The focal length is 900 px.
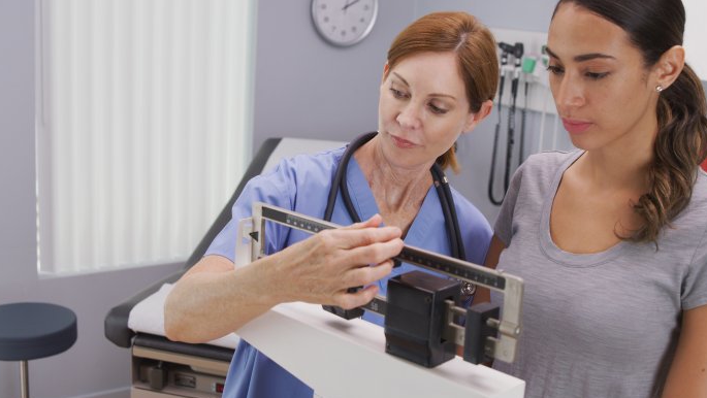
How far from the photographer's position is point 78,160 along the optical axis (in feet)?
10.5

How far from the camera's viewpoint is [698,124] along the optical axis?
1199 mm

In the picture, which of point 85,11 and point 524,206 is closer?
point 524,206

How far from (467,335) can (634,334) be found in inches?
13.2

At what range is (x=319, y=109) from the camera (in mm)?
3674

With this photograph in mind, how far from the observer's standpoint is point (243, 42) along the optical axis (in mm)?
3456

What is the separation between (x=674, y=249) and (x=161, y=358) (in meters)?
1.78

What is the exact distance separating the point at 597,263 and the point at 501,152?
91.0 inches

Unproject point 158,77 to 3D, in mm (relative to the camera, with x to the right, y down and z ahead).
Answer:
(-709, -441, 3286)

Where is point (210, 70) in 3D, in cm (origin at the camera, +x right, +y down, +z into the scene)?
(-54, -49, 342)

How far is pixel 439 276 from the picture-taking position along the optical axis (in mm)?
970

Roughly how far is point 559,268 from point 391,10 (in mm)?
2709

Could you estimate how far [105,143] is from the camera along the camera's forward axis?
10.6 ft

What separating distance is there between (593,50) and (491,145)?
7.86ft

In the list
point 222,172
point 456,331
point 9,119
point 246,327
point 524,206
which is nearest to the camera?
point 456,331

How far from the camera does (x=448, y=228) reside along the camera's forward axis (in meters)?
1.38

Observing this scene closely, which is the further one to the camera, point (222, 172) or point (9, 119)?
point (222, 172)

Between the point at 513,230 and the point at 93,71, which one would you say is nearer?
the point at 513,230

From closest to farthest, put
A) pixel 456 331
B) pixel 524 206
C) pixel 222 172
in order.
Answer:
1. pixel 456 331
2. pixel 524 206
3. pixel 222 172

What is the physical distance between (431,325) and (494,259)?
0.47m

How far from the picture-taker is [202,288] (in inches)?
44.1

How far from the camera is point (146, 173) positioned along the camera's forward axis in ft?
11.0

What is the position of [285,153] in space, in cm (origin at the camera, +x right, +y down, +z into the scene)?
(-24, -16, 324)
